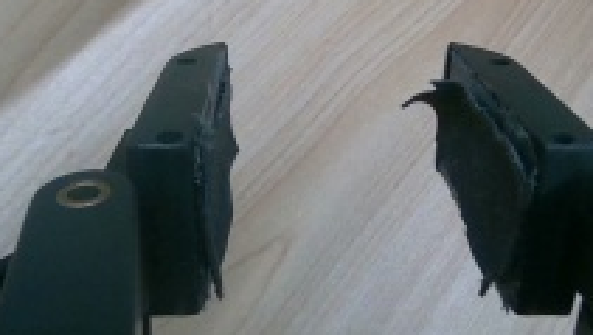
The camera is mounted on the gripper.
Query: Range to pixel x=521, y=35?
A. 115 millimeters
B. 66 millimeters
C. 200 millimeters
D. 38 millimeters
Result: C.
Query: what is the distance from camera to pixel x=7, y=159 minus the distance to pixel x=538, y=192
A. 163 millimeters
B. 78 millimeters
Result: B.
Query: Pixel x=532, y=296 is how far from the camera?
A. 87 millimeters
B. 195 millimeters
C. 130 millimeters
D. 58 millimeters
Result: A.
Query: What distance is pixel x=51, y=111 from the camera at?
A. 163 millimeters
B. 92 millimeters
Result: A.
